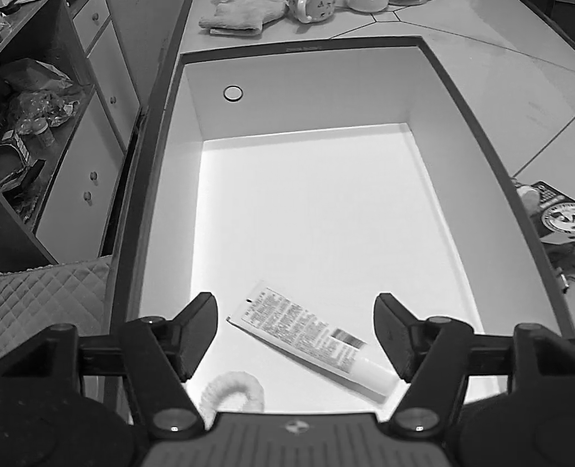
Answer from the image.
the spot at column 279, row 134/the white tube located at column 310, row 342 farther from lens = the spot at column 279, row 134
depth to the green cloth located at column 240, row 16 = 60.3 centimetres
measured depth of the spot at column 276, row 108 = 42.7 centimetres
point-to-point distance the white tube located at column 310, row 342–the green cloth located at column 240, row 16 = 53.9 centimetres
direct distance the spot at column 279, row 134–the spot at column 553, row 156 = 33.3 centimetres
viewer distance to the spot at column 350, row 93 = 41.7 centimetres
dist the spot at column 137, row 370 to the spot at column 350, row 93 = 39.4 centimetres
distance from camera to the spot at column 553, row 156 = 41.8 centimetres
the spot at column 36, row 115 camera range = 91.1 centimetres
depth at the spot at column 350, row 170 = 41.6 centimetres
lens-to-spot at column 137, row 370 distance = 7.8 centimetres
